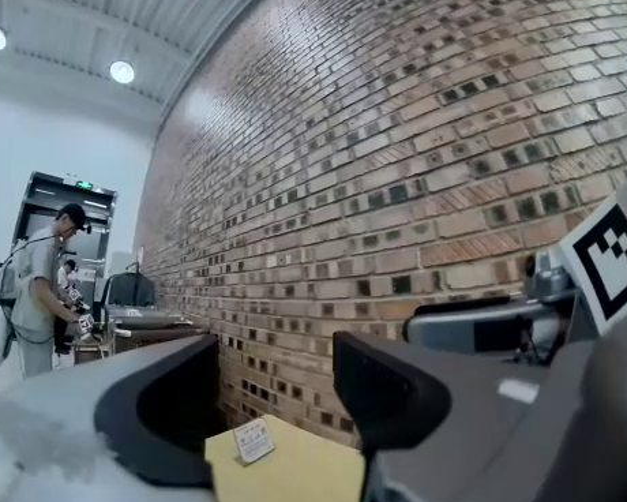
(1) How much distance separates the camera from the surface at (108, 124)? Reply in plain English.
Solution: In camera coordinates, the surface at (108, 124) has a depth of 2716 mm.
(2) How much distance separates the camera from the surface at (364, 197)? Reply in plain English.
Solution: In camera coordinates, the surface at (364, 197) has a depth of 602 mm.
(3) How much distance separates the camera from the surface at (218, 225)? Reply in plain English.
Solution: In camera coordinates, the surface at (218, 225) has a depth of 1084 mm.
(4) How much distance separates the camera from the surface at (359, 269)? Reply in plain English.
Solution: In camera coordinates, the surface at (359, 269) has a depth of 593 mm.
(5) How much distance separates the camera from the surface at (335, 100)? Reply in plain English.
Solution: In camera coordinates, the surface at (335, 100) has a depth of 684 mm.
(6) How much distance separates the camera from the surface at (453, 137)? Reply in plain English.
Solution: In camera coordinates, the surface at (453, 137) has a depth of 460 mm.
